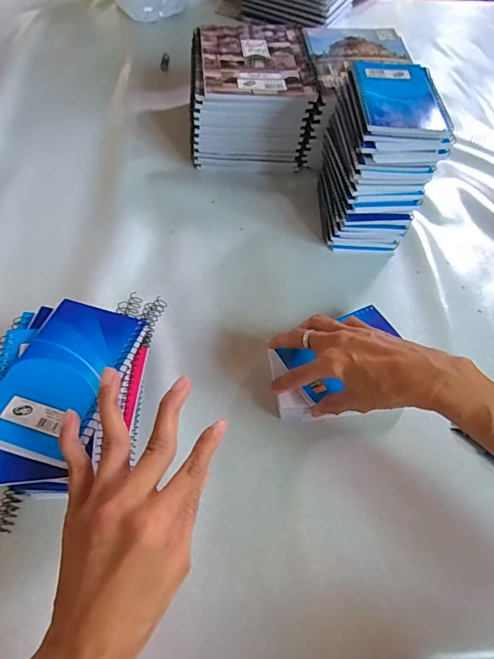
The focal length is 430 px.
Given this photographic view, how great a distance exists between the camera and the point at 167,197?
59.8 cm

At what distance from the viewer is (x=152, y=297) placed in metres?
0.498

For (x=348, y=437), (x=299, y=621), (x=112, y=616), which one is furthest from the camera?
(x=348, y=437)

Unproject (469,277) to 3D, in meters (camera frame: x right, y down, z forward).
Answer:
(0.286, -0.067, 0.556)

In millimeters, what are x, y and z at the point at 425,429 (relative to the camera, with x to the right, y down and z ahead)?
(180, 101, 436)

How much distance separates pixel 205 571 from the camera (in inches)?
13.79

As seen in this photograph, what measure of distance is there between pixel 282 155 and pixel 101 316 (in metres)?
0.400

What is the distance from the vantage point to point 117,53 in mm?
834

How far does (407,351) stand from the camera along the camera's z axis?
33.8cm

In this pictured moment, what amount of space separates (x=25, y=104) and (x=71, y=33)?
270 mm

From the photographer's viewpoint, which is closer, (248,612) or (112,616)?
(112,616)

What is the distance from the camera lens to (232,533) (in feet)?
1.201

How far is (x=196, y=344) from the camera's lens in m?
0.472

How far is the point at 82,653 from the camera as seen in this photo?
0.221 m

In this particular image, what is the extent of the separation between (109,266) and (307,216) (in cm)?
27.6

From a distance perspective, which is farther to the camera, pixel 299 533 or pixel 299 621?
pixel 299 533

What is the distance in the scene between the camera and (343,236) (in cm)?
55.3

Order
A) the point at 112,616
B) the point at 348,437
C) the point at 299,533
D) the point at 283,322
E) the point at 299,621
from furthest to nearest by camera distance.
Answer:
1. the point at 283,322
2. the point at 348,437
3. the point at 299,533
4. the point at 299,621
5. the point at 112,616

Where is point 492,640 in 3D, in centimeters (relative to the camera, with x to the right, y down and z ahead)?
(19.2, 24.2, 33.7)

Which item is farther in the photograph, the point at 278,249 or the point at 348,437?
the point at 278,249

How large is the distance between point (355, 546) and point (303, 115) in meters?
0.523

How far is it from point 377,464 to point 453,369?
5.37 inches

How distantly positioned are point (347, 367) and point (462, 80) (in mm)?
851
